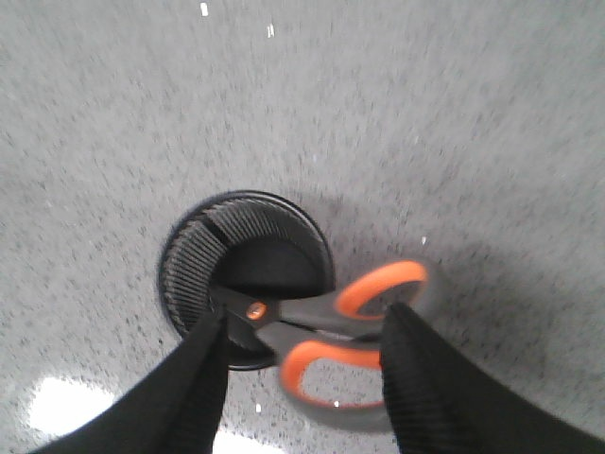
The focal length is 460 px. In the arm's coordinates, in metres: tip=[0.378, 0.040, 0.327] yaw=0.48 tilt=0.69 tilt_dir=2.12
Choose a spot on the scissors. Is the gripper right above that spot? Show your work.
Scissors: at (307, 330)
Spot straight below the gripper: (318, 354)
Offset right in the image: about -0.005 m
Offset up in the image: about 0.010 m
Image right, in the arm's axes = (cos(yaw), sin(yaw)) = (cos(0.48), sin(0.48)) = (0.887, 0.462)
Image up, in the arm's axes = (-sin(yaw), cos(yaw)) = (-0.462, 0.887)
Move = offset right * image right + offset up * image up = -0.005 * (0.887, 0.462) + 0.010 * (-0.462, 0.887) = (-0.009, 0.007) m
Goal = tip + move = (0.378, 0.040) + (-0.009, 0.007) = (0.369, 0.047) m
Length of the move = sqrt((-0.009)^2 + 0.007^2) = 0.011 m
Lined up (within 0.02 m)? 0.011 < 0.02, so yes
